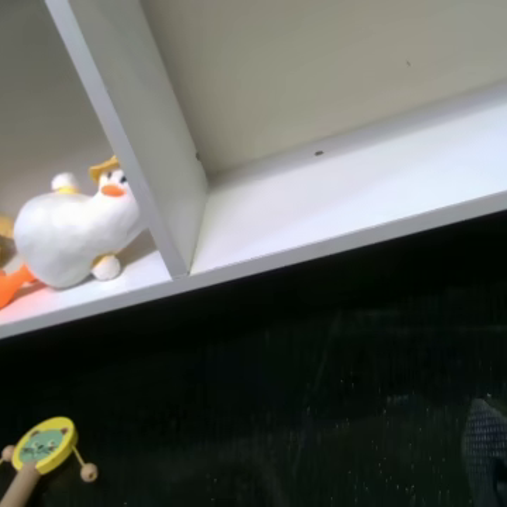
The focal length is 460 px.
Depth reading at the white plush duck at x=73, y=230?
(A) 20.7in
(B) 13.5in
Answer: (B) 13.5in
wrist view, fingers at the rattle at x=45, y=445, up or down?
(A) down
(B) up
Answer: (A) down
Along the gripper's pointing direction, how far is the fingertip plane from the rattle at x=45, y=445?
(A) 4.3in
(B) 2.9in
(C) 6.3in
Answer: (C) 6.3in
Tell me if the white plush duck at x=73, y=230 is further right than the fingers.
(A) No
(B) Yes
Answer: (A) No
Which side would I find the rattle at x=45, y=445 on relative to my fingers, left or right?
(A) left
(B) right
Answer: (A) left
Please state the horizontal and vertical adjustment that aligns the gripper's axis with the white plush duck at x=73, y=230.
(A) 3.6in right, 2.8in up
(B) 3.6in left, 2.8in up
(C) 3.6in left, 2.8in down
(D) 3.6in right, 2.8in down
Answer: (C) 3.6in left, 2.8in down
